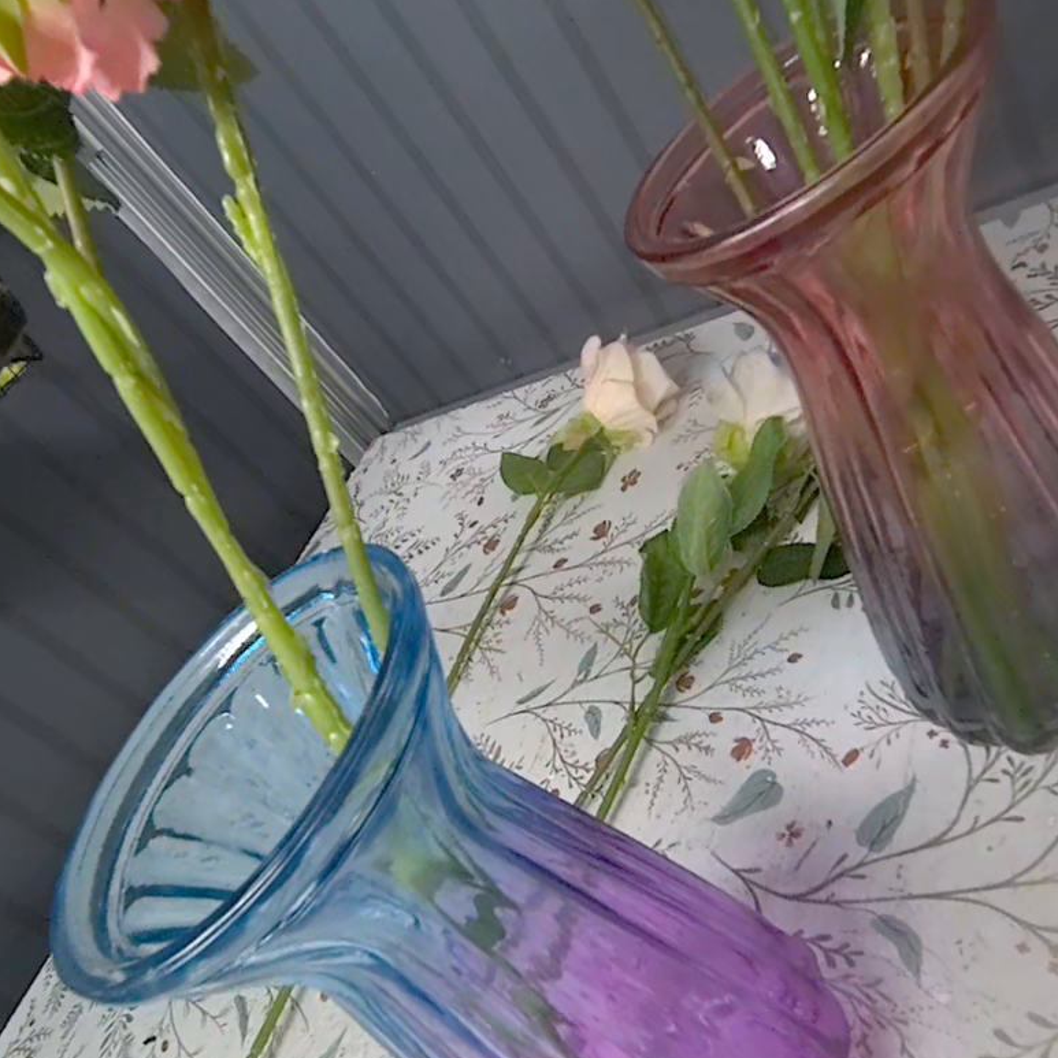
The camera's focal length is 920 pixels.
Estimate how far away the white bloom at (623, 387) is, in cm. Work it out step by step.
Physical size ≈ 6.8 cm
Edges: (583, 352), (661, 421)
Size in the image = √((661 − 583)² + (421 − 352)²) = 104 px
Depth = focal length × physical size / size in the image = 920 × 6.8 / 104 = 60.2 cm
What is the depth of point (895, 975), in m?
0.309
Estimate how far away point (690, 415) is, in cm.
60.4
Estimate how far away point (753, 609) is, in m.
0.459
